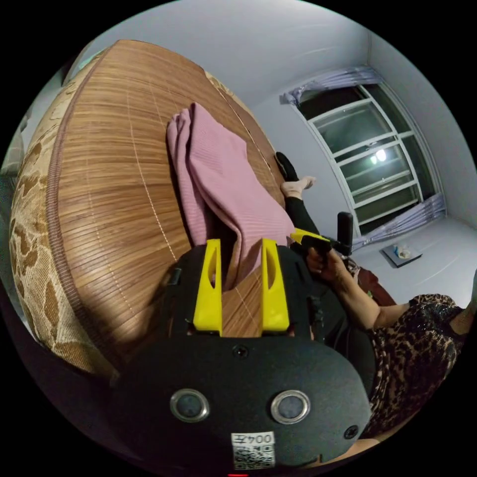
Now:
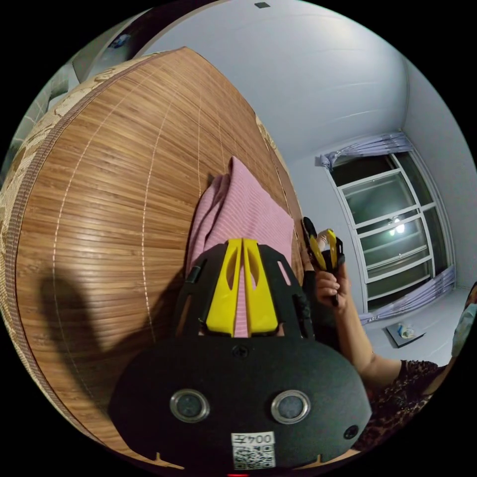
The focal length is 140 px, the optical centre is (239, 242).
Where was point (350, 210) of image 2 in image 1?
[325, 141]
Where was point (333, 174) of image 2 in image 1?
[301, 109]
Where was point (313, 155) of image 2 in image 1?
[276, 94]
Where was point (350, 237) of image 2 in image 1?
[329, 167]
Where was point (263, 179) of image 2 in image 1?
[220, 121]
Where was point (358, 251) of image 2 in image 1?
[340, 179]
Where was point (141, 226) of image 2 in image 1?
[134, 154]
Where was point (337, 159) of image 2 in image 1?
[302, 95]
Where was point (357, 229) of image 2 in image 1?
[336, 158]
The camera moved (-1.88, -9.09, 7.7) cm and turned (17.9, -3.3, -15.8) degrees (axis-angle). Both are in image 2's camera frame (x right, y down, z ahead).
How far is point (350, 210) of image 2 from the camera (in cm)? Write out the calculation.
In image 1: (325, 141)
Lens distortion: too large to triangulate
Depth by eye ≈ 184.4 cm
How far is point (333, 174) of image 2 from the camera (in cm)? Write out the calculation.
In image 1: (301, 109)
Lens distortion: too large to triangulate
Depth by eye ≈ 203.4 cm
